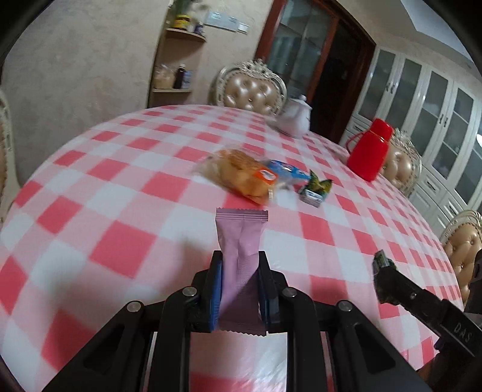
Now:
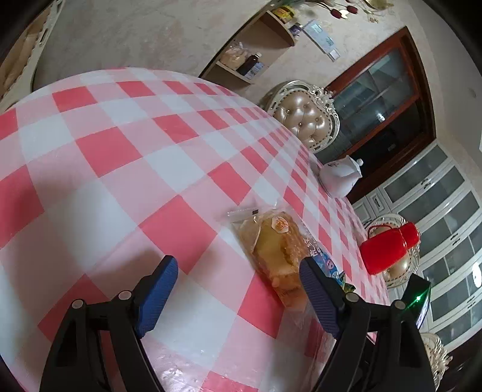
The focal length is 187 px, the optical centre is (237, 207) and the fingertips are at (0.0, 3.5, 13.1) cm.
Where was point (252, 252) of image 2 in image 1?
[220, 181]
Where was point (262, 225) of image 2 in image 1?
[217, 162]
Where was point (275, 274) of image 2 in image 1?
[238, 184]
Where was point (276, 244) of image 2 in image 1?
[228, 165]
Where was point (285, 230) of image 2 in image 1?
[228, 153]
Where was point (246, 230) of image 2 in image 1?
[209, 171]
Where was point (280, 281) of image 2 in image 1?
[247, 188]
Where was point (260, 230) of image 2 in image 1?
[217, 165]
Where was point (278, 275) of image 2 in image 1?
[241, 183]
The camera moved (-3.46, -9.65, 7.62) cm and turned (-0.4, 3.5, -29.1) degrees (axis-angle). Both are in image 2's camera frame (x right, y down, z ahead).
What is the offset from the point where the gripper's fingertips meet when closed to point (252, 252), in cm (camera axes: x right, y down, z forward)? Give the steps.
Match in image 1: (220, 181)
Lens distortion: small
Without the rotation = (220, 181) rotated by (0.4, -3.5, 29.1) degrees = (224, 172)
Parallax in y = 172 − 252 = -80 px
Pixels from centre = 172 − 207 = -35 px
Depth = (focal length × move down − pixels from centre × move ahead) ÷ parallax = (187 × (-9.65) − (-35) × 7.62) ÷ (-80) = (-1804.55 − (-266.7)) ÷ (-80) = -1537.85 ÷ (-80) = 19.2 cm
Right of the camera = (x − centre x) × depth ÷ focal length = (252 − 237) × 19.2 ÷ 187 = 1.5 cm
Down from the camera = (y − centre y) × depth ÷ focal length = (252 − 207) × 19.2 ÷ 187 = 4.6 cm
Offset = (right, down, depth) − fingertips = (1.5, 4.6, 19.2) − (0.0, 3.5, 13.1) = (1.5, 1.1, 6.1) cm
If I closed now, would that point be between the fingertips? no
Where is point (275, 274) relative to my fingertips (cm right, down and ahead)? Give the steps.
Match in image 1: (238, 184)
Lens distortion: small
Without the rotation = (238, 184) rotated by (0.4, -3.5, 29.1) degrees = (238, 183)
Parallax in y = 183 − 274 = -91 px
Pixels from centre = 183 − 207 = -24 px
Depth = (focal length × move down − pixels from centre × move ahead) ÷ parallax = (187 × (-9.65) − (-24) × 7.62) ÷ (-91) = (-1804.55 − (-182.88)) ÷ (-91) = -1621.67 ÷ (-91) = 17.8 cm
Right of the camera ≈ 3.8 cm
Down from the camera ≈ 6.8 cm
Offset = (right, down, depth) − fingertips = (3.8, 6.8, 17.8) − (0.0, 3.5, 13.1) = (3.8, 3.3, 4.7) cm
If I closed now, would that point be between the fingertips? no
